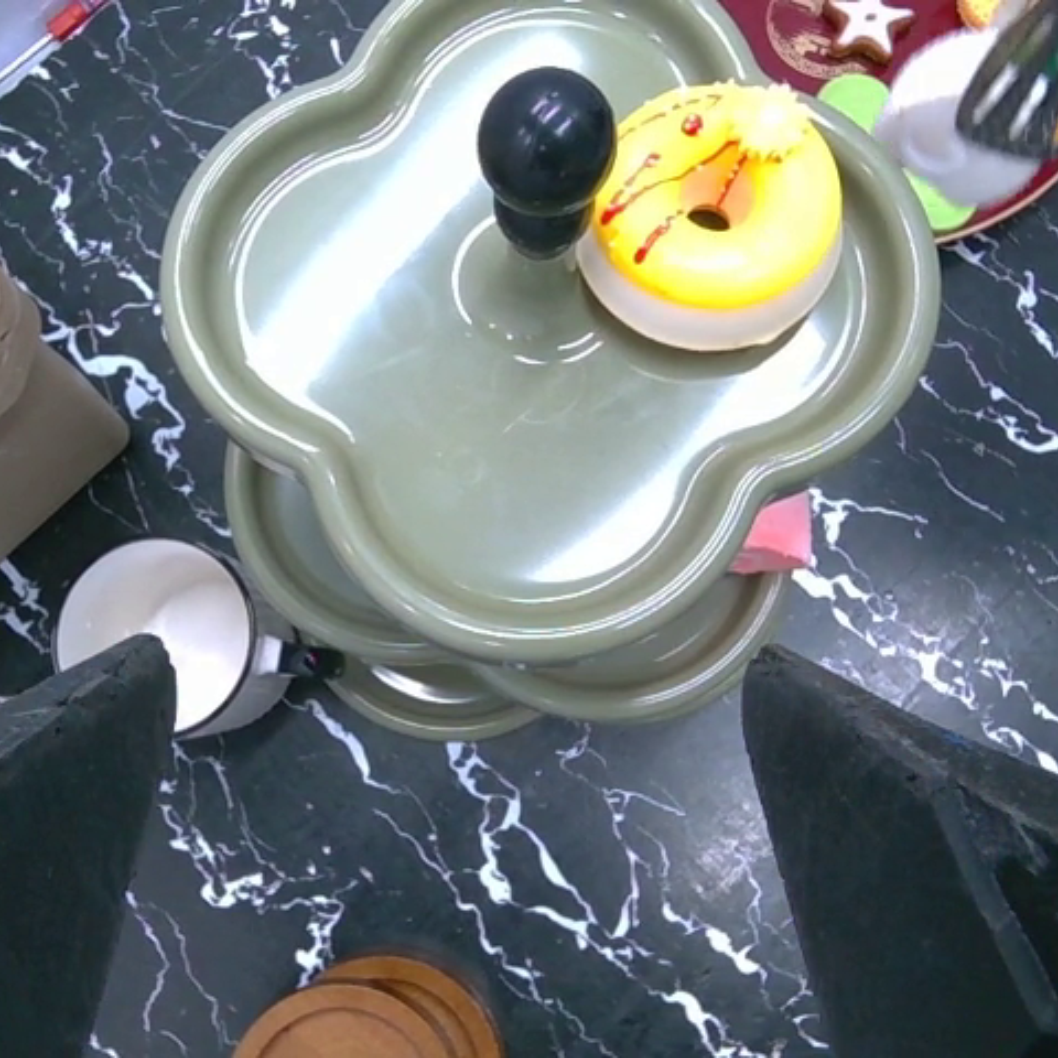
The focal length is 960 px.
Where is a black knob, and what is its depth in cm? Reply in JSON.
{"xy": [547, 122], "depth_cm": 18.8}
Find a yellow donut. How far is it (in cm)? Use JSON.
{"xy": [717, 208], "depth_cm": 23.8}
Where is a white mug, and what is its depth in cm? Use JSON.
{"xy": [159, 589], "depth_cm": 40.4}
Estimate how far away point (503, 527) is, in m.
0.248
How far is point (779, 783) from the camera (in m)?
0.131
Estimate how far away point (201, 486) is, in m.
0.511
